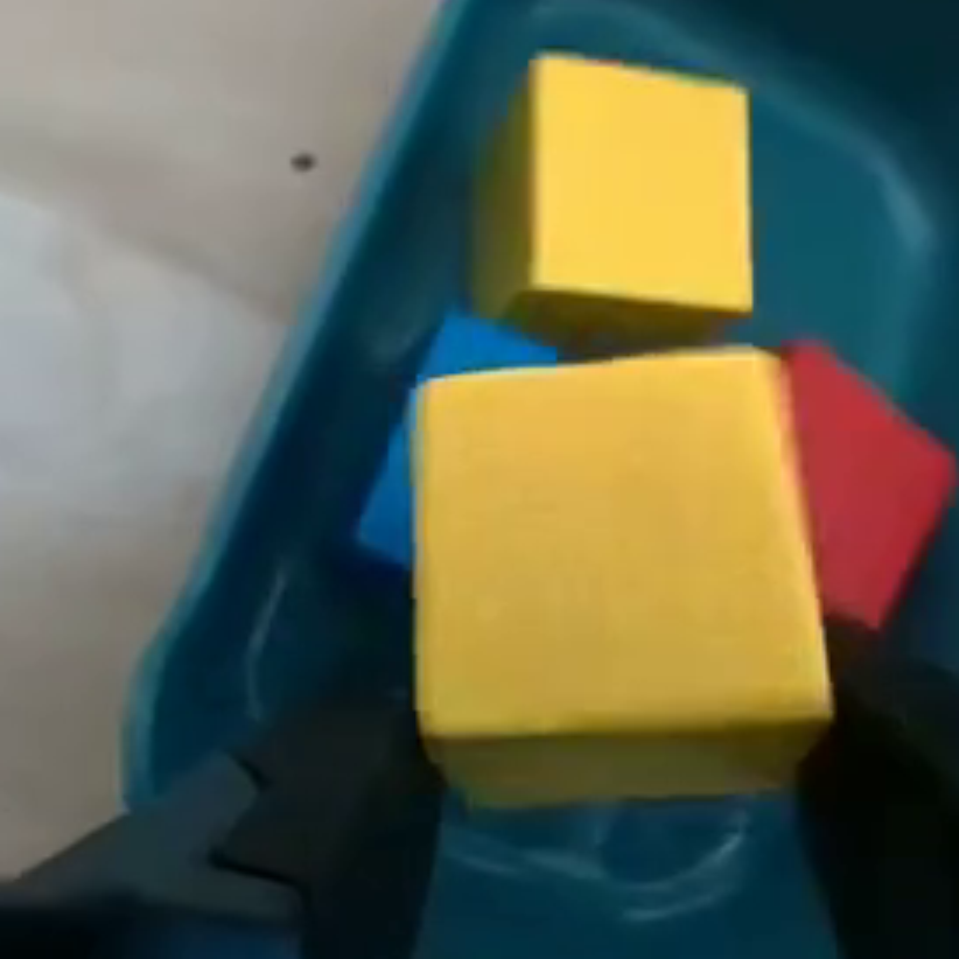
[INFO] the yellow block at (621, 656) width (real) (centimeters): 3.0
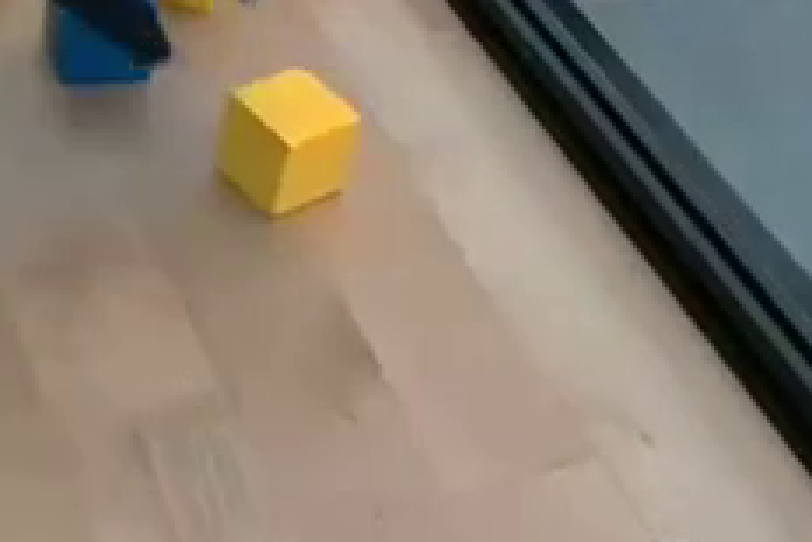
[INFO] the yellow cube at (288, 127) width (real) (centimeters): 4.5
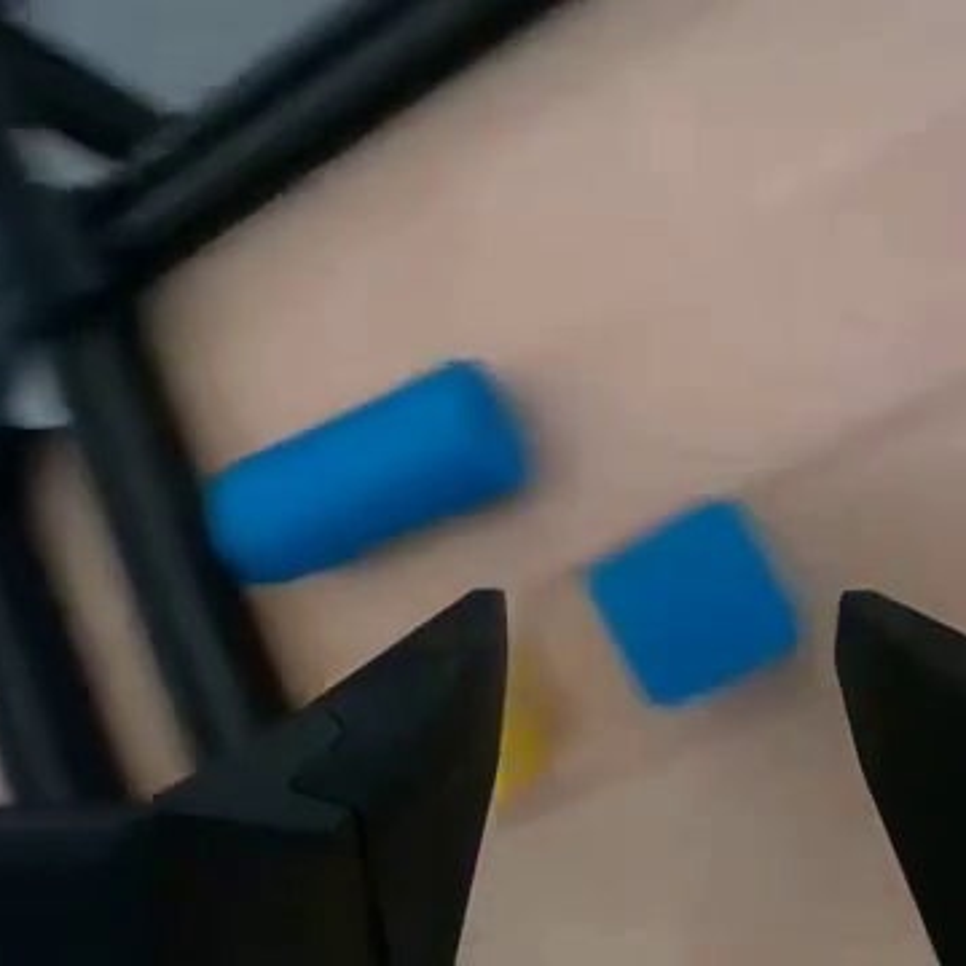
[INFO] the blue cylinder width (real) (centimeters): 2.7
